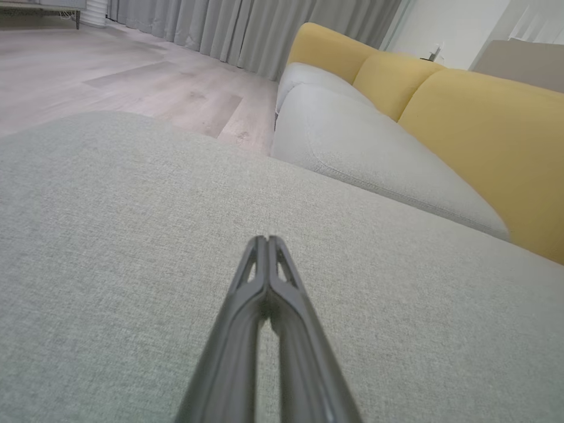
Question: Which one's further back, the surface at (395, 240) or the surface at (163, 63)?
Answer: surface at (163, 63)

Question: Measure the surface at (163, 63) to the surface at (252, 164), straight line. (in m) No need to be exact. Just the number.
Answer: 2.4

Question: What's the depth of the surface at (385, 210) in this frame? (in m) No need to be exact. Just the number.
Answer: 0.4

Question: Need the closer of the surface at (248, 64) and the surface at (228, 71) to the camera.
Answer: surface at (228, 71)

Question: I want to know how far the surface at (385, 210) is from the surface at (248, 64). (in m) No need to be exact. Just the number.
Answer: 3.5

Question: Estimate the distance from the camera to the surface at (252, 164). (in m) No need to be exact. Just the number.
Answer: 0.4

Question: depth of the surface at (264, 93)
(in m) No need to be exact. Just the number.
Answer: 2.7

